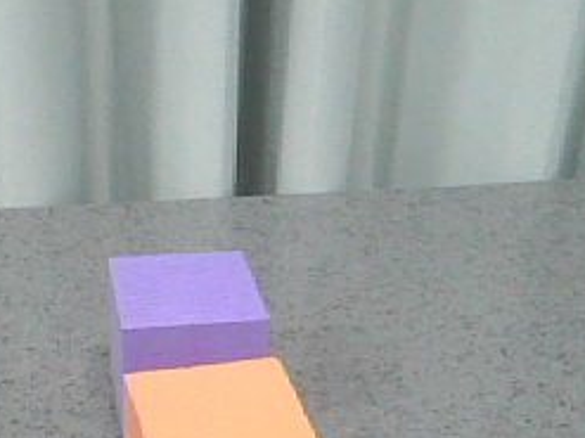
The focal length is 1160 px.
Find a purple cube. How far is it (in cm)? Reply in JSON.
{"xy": [188, 308], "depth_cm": 47.3}
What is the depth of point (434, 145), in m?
0.746
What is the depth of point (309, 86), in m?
0.685
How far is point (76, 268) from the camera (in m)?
0.618
